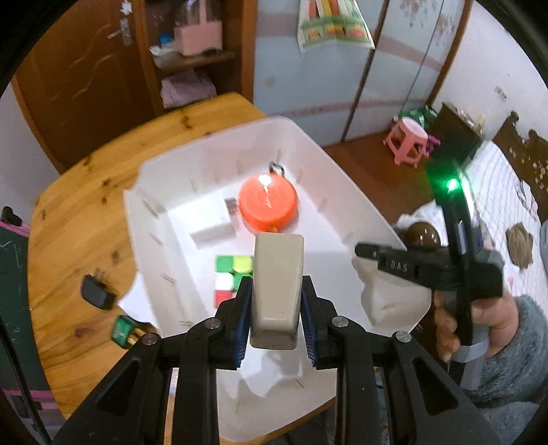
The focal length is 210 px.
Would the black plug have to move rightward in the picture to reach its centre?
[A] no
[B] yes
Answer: [B]
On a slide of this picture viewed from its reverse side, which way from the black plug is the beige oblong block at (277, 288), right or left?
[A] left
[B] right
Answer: [A]
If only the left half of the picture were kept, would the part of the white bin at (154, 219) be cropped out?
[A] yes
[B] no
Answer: [B]
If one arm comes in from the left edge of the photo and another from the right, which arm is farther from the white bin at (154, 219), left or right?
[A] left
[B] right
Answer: [B]
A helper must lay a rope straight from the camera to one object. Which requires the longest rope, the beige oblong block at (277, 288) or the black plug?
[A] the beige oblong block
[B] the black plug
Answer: [B]
